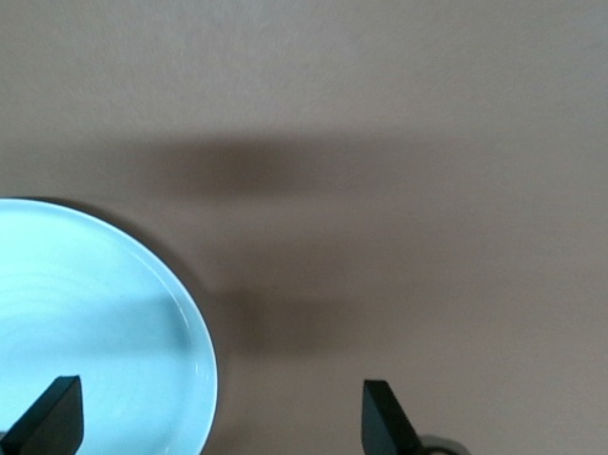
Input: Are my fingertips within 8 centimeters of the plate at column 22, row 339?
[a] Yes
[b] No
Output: [b]
